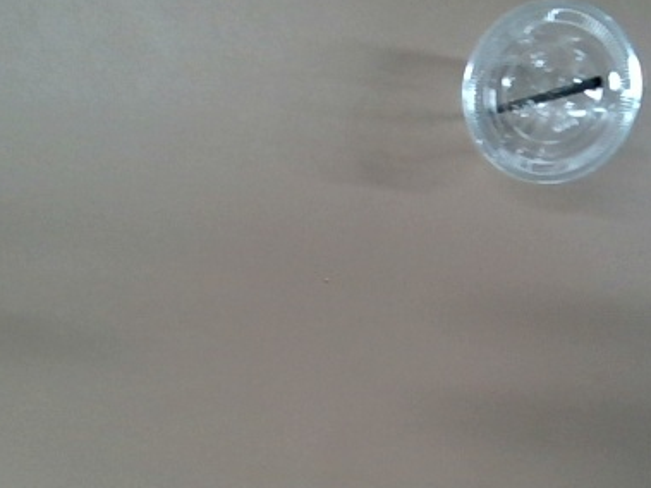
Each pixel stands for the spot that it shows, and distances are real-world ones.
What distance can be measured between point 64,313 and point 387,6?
358mm

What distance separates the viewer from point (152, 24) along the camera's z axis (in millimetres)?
526

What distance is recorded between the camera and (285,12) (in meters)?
0.515

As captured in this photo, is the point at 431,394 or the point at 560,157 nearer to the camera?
the point at 560,157

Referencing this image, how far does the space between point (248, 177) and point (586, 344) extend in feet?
1.007

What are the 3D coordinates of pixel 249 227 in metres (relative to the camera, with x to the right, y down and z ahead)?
(-0.060, -0.012, 0.543)

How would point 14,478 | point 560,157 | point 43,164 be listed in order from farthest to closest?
point 14,478 > point 43,164 > point 560,157

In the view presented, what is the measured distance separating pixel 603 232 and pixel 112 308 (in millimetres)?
406

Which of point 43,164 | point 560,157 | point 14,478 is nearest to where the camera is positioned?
point 560,157

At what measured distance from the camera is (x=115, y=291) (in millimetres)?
561

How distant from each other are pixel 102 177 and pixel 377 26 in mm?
244

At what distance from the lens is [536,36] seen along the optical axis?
0.363m

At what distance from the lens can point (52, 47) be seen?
0.536 metres

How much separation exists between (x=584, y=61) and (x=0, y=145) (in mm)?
439

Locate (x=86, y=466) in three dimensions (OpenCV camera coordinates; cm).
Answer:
(-21.2, 19.8, 58.9)

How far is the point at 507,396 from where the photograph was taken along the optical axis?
54.5 cm

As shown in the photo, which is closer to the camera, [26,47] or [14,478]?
[26,47]

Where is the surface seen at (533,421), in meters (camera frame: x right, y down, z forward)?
(0.178, 0.152, 0.546)

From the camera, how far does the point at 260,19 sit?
518 mm

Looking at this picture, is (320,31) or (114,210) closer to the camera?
(320,31)

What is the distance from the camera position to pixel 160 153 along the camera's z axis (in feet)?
1.772

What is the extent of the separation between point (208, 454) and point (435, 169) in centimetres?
31.2

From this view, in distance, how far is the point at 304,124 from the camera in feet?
1.728
